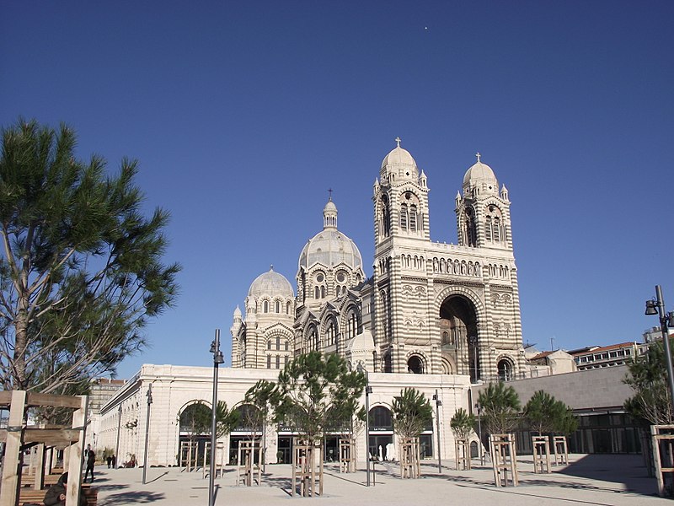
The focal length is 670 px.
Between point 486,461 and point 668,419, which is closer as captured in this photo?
point 668,419

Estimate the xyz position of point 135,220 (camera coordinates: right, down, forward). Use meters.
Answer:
(-5.38, -0.86, 17.98)

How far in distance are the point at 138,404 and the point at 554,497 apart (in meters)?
37.3

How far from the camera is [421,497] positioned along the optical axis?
80.1ft

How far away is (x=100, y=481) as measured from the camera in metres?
34.8

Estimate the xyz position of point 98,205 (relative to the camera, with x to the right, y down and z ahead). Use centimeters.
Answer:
(-573, -114, 1619)

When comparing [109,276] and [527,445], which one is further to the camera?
[527,445]

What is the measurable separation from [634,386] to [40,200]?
87.4ft

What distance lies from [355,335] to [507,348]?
1722cm

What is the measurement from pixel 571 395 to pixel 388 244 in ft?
81.5

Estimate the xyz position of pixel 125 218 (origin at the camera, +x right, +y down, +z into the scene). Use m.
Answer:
(-5.58, -0.92, 17.84)

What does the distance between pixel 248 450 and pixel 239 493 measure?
6.16 metres

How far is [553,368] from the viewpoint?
3056 inches

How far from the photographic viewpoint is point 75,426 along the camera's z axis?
15070 millimetres

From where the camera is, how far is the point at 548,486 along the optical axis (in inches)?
1102

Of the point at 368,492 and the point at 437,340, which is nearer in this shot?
the point at 368,492

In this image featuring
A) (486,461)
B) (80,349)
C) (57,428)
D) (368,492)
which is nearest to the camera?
(57,428)

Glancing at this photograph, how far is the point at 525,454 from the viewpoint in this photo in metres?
57.2

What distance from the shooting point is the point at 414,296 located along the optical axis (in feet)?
222

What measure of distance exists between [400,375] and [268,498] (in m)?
35.4

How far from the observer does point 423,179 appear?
73250 millimetres

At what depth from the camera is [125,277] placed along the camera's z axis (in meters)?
18.3

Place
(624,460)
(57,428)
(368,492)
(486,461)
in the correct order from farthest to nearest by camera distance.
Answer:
1. (486,461)
2. (624,460)
3. (368,492)
4. (57,428)
